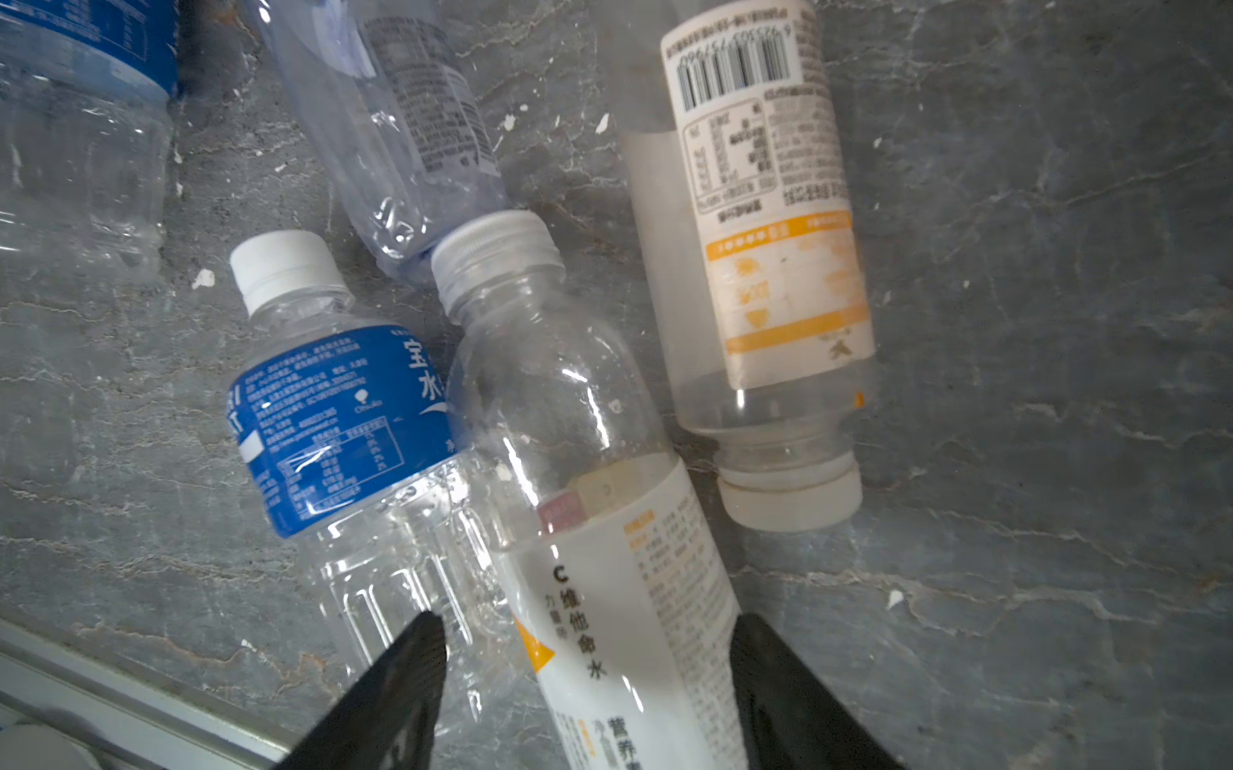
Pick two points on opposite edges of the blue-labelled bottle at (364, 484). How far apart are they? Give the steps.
Actual span ≈ 20.5 cm
Opposite edges: (274, 231), (451, 728)
Apparent span = √((451 − 274)² + (728 − 231)²) = 528 px
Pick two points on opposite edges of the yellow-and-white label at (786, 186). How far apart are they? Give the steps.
Actual span ≈ 3.8 cm
Opposite edges: (693, 204), (843, 176)
Apparent span = √((843 − 693)² + (204 − 176)²) = 153 px
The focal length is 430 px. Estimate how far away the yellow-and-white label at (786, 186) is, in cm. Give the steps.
Depth = focal length × actual span / apparent span = 430 × 3.8 / 153 = 10.7 cm
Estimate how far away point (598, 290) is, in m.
0.168
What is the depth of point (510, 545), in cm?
11.8
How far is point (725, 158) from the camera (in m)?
0.103
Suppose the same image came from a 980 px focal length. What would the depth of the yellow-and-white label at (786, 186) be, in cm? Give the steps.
Depth = focal length × actual span / apparent span = 980 × 3.8 / 153 = 24.3 cm
